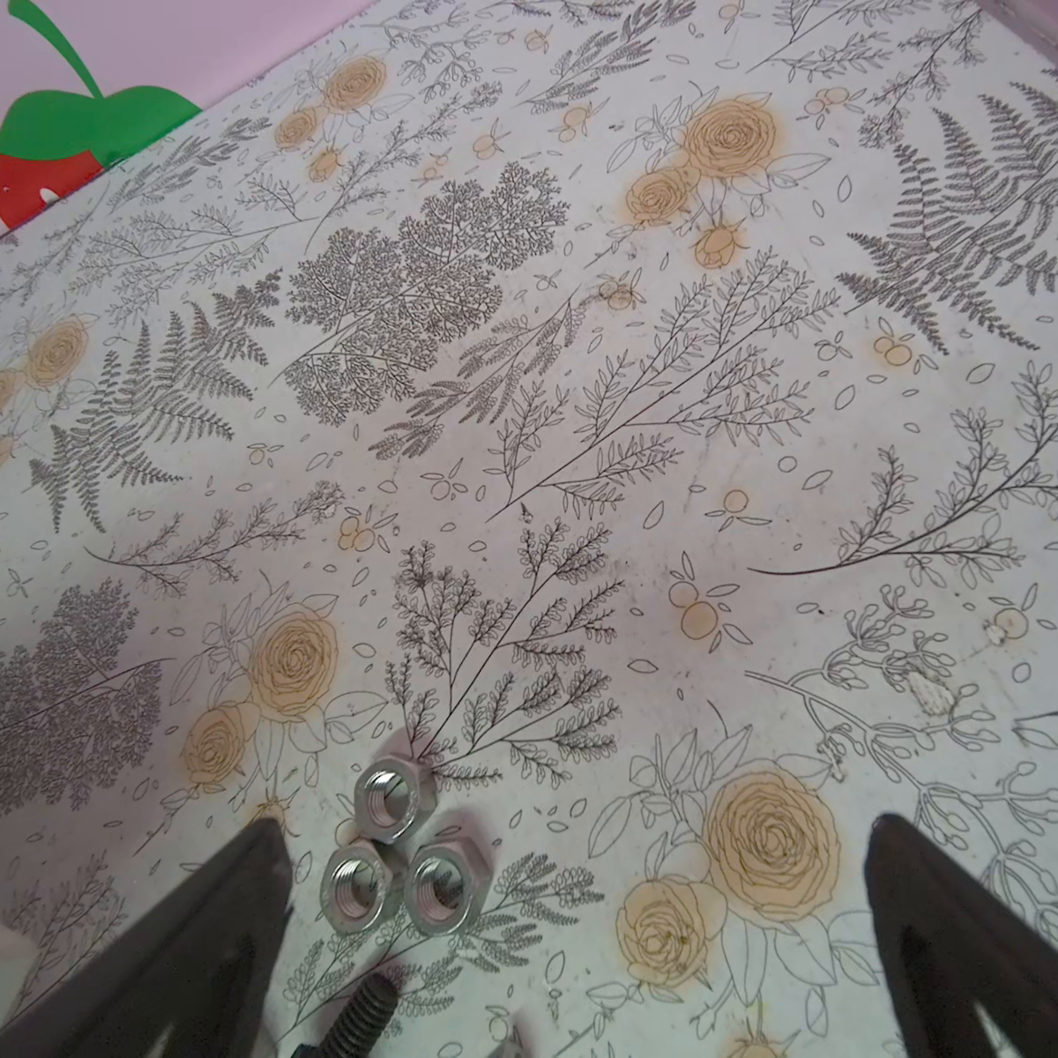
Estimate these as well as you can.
Looking at the picture, what's the actual width of the silver nut at x=450, y=875? Reply in plain English.
=> To grasp the silver nut at x=450, y=875, the gripper must open about 2.8cm.
What's the distance from my viewpoint to the floral table cover? Reply in plain English.
=> In this image, the depth of the floral table cover is roughly 23.3cm.
Give me the depth of the silver nut at x=450, y=875. Reply in plain English.
=> From the lens, the silver nut at x=450, y=875 is about 19.5cm away.
